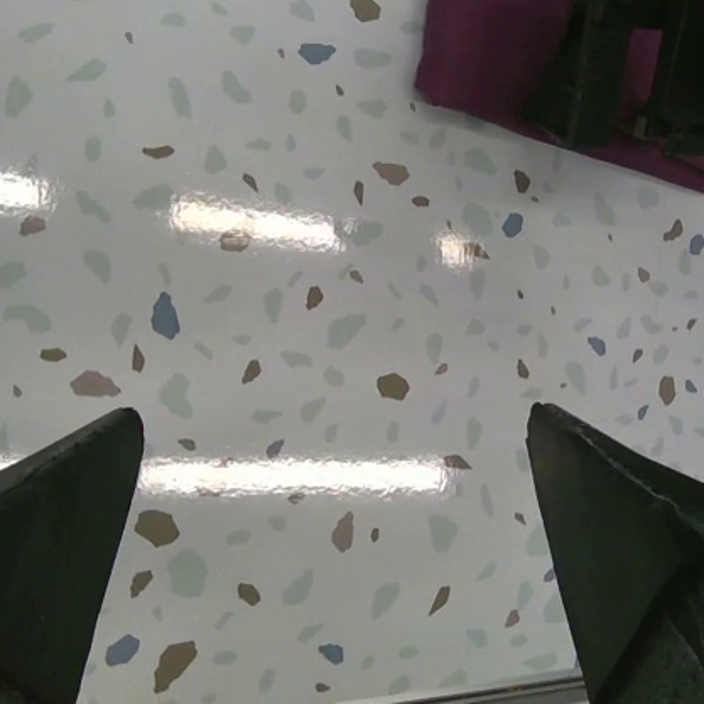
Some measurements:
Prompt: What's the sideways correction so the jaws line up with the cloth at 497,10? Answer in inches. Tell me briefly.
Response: 3.0 inches to the right or so.

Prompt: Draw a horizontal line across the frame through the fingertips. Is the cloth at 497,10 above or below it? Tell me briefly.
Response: In the frame, the cloth at 497,10 is above the fingertips.

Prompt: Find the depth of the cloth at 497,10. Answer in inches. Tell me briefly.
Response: The camera is 13.5 inches from the cloth at 497,10.

